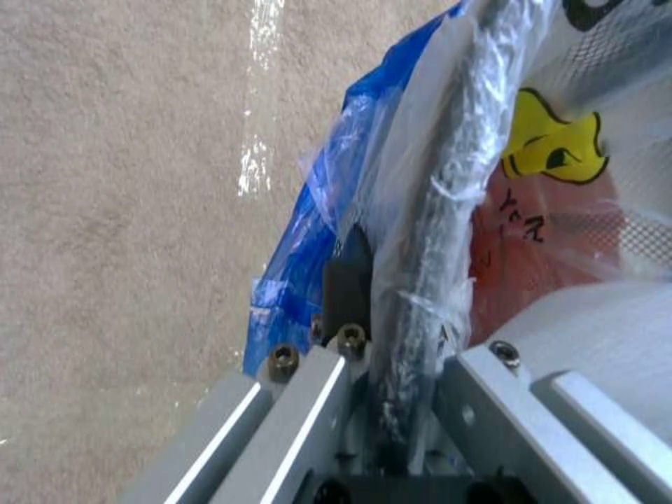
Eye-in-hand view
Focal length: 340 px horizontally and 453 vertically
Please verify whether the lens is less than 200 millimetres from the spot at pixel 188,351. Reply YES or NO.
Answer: NO
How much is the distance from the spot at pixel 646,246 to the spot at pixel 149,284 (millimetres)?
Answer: 391 millimetres
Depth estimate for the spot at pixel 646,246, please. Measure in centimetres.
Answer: 18.3 centimetres
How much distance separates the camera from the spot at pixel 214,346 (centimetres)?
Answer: 38.4 centimetres
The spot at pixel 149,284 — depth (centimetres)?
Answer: 34.6 centimetres
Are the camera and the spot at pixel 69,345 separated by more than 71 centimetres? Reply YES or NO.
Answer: NO
